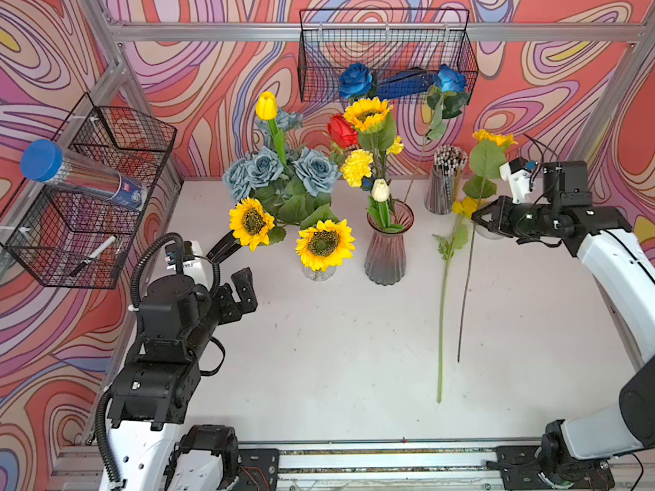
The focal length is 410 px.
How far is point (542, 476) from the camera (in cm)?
73.7
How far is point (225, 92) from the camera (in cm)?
104.7
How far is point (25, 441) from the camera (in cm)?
69.1
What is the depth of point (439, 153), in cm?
102.5
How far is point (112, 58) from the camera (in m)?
0.935
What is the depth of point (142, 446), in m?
0.437
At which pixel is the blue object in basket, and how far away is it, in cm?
(412, 81), 90.8 cm
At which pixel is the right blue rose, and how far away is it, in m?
(448, 96), 0.776 m
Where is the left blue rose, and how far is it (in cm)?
(355, 80), 75.5 cm
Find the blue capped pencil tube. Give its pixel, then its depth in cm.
(43, 159), 64.0 cm
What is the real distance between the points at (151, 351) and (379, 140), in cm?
50.3
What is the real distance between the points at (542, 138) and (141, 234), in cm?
113.0
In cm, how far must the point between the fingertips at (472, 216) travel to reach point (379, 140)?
24.7
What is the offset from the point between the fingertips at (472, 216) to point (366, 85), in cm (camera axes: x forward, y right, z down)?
-6.8, -21.8, -24.4
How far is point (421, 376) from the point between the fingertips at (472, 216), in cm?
35.3
